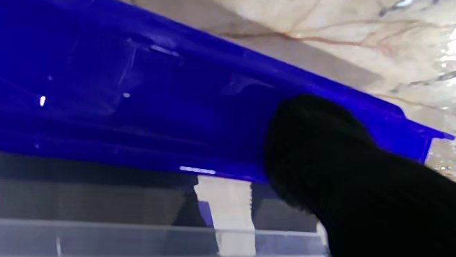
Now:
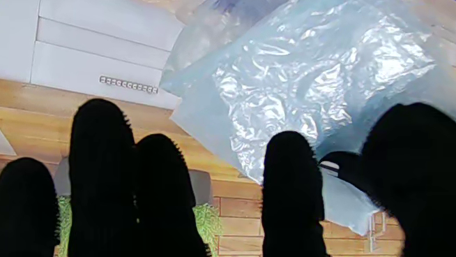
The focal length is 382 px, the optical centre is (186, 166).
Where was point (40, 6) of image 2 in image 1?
out of view
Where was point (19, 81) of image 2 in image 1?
out of view
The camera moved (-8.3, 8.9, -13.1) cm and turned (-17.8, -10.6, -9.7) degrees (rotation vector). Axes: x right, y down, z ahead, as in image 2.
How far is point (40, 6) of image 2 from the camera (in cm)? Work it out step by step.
Match in image 1: out of view, so can't triangulate
Estimated depth ≈ 42.9 cm
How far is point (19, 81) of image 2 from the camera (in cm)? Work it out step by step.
Match in image 1: out of view, so can't triangulate
Estimated depth ≈ 43.6 cm
